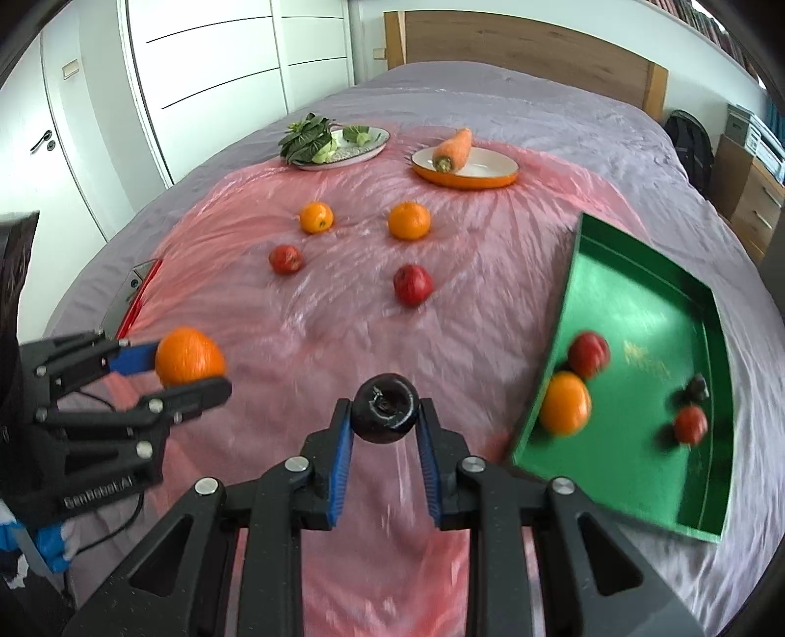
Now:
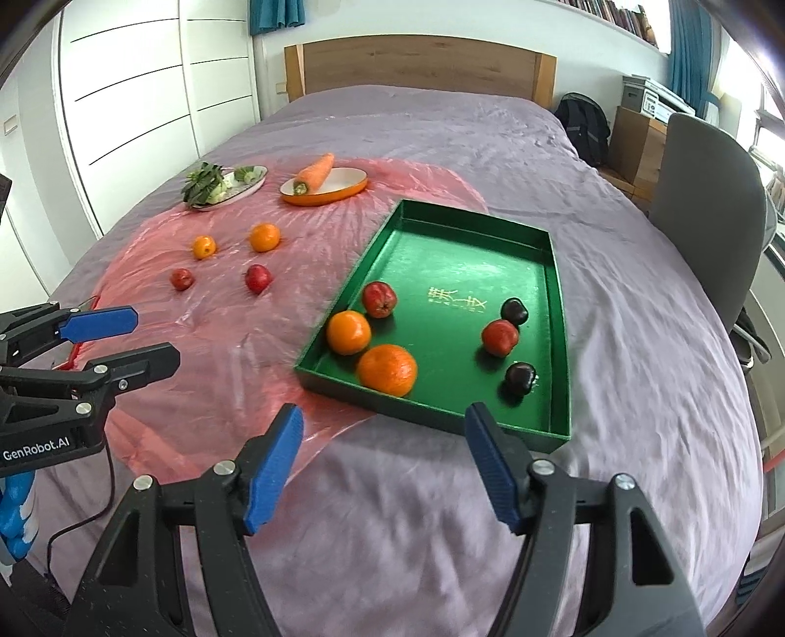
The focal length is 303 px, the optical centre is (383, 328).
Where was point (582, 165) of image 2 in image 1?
[698, 196]
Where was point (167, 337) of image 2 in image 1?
[265, 351]
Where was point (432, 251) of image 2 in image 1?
[617, 288]
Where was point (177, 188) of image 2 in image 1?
[270, 140]
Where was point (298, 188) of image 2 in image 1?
[442, 164]
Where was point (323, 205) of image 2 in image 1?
[473, 191]
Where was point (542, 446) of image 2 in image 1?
[695, 545]
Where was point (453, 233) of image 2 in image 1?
[629, 268]
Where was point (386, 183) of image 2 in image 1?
[541, 180]
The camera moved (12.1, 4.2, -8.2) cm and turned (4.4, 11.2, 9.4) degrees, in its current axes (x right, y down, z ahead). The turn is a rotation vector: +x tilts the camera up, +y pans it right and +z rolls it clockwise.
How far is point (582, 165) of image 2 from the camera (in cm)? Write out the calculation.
Same point in image 1: (698, 196)
Lens distortion: too large to triangulate
Depth by eye ≈ 76.5 cm
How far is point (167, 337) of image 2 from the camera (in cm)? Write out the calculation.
Same point in image 1: (265, 351)
Lens distortion: too large to triangulate
Depth by eye ≈ 28.5 cm
